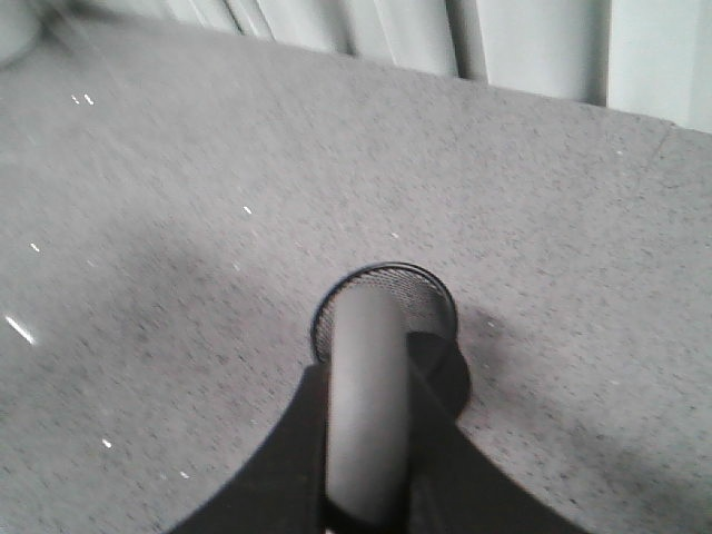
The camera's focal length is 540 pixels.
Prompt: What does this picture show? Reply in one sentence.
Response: A blurry grey gripper part reaches over a speckled grey surface towards a dark round object with a mesh-like look, with pale vertical panels behind.

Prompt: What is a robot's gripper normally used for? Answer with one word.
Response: Grasping

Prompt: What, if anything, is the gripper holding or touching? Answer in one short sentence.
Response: It seems to be at the dark round mesh object, but the view doesn't make clear whether it is gripping it.

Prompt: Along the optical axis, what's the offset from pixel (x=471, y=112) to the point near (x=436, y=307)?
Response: Looks like -203 millimeters.

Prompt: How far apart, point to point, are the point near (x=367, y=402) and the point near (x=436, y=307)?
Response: It comes to 260 millimeters.

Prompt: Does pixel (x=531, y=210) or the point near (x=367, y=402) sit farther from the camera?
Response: Pixel (x=531, y=210) is further.

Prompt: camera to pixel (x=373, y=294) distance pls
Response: Pixel (x=373, y=294) sits about 89 millimeters away.

